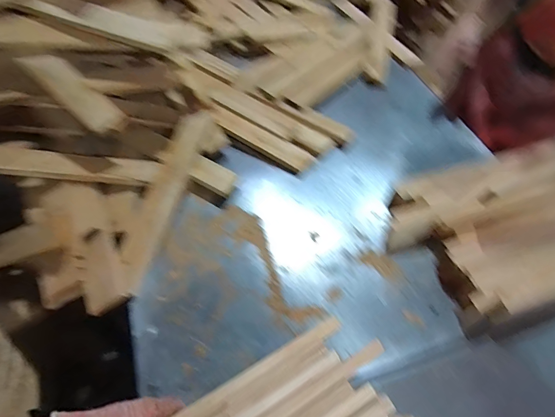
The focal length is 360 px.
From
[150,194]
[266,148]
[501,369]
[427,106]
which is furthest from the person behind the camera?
[427,106]

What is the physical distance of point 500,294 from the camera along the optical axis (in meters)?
0.669

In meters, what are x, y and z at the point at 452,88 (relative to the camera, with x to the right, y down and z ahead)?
(0.638, -0.437, 1.307)

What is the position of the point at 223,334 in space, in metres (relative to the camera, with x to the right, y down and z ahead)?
(-0.101, 0.235, 0.669)

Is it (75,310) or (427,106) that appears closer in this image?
(75,310)

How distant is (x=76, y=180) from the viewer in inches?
30.90

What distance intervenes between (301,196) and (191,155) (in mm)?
288

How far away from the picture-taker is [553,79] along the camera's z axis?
3.412 feet

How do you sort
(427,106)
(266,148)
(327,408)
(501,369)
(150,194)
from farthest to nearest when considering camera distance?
(427,106)
(266,148)
(150,194)
(501,369)
(327,408)

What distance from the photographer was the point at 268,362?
1.514 ft

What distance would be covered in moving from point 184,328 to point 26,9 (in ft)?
2.390

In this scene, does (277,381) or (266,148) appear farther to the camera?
(266,148)

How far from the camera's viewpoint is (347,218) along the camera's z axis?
853mm

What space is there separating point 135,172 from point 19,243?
0.892ft

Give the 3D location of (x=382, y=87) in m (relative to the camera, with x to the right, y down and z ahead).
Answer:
(0.340, -0.392, 1.161)

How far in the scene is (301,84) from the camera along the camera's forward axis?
1.083 m

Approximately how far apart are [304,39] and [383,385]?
111.1 centimetres

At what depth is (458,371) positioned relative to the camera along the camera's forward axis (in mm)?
659

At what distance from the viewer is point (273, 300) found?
0.707m

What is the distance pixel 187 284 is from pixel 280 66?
722 mm

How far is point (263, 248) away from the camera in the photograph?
2.603 ft

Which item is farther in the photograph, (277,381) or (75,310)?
(75,310)

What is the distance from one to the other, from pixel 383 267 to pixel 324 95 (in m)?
0.576
